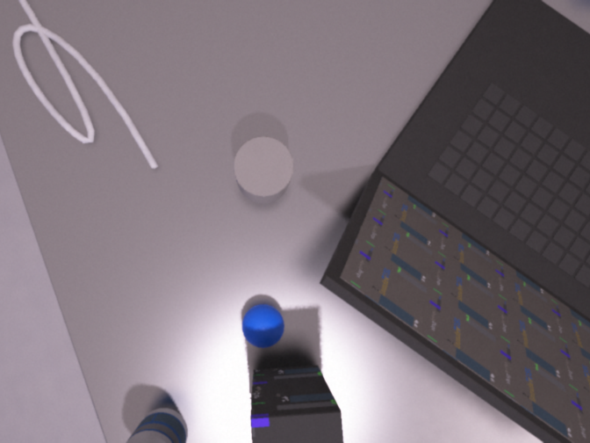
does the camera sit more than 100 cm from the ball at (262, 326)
No
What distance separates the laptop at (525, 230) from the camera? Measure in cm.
56.4
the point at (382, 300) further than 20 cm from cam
Yes
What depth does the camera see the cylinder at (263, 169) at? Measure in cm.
49.5
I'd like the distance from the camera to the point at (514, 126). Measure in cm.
57.0
